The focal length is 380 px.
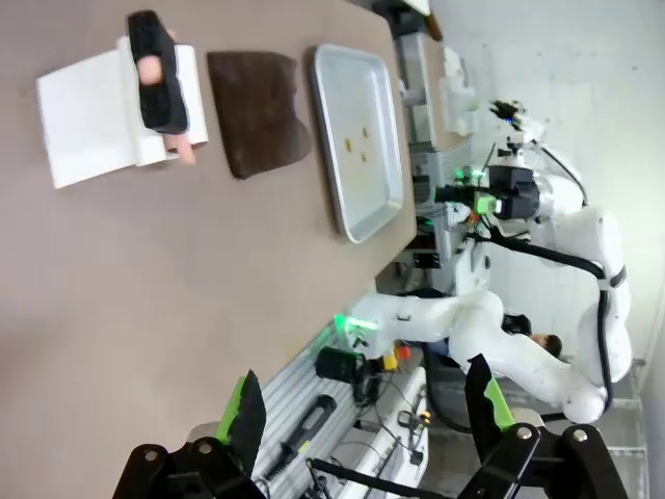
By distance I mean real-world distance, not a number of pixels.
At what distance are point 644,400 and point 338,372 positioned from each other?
377.0 cm

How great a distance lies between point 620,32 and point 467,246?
2.55 meters

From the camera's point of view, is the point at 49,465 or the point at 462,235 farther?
the point at 462,235

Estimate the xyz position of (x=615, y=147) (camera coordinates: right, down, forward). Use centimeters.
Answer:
(252.9, -96.4, 259.8)

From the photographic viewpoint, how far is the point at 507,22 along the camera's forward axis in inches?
105.84

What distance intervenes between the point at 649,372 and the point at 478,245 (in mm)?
2727

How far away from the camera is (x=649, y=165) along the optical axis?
2461mm

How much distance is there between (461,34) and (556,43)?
896mm

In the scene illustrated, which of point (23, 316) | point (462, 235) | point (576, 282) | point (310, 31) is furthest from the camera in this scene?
point (576, 282)

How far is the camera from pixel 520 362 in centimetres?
73.1

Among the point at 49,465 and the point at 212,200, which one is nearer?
the point at 49,465

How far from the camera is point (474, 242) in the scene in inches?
92.91

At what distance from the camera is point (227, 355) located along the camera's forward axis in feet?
1.50

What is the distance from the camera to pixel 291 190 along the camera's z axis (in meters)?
0.56

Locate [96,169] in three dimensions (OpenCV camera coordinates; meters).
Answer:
(-0.197, -0.071, 0.267)

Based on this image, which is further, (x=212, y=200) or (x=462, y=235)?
(x=462, y=235)

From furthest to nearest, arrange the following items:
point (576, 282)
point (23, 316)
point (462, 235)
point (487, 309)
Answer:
point (576, 282), point (462, 235), point (487, 309), point (23, 316)

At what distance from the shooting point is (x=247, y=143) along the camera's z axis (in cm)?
45.9

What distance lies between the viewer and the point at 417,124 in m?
2.36

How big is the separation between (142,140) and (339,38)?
0.54 meters

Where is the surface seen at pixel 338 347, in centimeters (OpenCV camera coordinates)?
(1.5, 23.9, 95.5)

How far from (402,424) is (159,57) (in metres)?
1.18

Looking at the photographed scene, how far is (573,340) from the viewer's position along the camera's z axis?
3340mm
